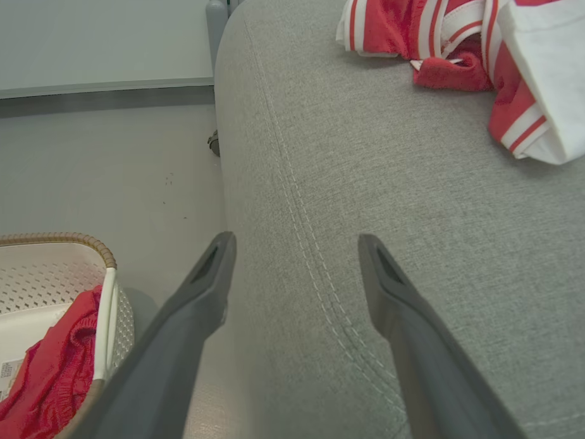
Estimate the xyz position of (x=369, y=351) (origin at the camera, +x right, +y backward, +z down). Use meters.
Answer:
(0.035, -0.145, 0.061)

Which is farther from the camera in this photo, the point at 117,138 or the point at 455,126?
the point at 117,138

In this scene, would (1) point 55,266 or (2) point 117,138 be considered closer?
(1) point 55,266

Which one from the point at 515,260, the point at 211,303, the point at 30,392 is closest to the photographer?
the point at 211,303

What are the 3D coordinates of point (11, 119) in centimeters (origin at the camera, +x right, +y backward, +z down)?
(-65.7, -68.0, -23.4)

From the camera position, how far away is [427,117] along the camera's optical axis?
0.20 meters

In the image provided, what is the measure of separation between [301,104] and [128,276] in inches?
16.17

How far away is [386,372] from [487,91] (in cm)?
20.1

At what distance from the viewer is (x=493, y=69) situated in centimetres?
20.5

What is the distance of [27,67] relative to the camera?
60.0 cm

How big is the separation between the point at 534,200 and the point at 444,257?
2.54 inches

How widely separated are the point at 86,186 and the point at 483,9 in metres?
0.66

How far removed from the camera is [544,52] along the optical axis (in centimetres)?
16.6

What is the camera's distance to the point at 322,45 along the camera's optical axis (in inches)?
10.55

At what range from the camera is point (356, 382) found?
0.14m

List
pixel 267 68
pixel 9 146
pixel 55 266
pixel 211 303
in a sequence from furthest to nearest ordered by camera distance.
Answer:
pixel 9 146
pixel 55 266
pixel 267 68
pixel 211 303

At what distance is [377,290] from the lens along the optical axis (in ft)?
0.29

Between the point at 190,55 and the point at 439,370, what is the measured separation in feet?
2.50

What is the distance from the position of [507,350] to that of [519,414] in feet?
0.08

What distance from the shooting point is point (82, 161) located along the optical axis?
622mm

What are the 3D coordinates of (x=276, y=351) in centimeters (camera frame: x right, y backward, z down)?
(-1.0, -18.6, 7.9)

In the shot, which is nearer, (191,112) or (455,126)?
(455,126)

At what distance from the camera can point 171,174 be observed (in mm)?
622
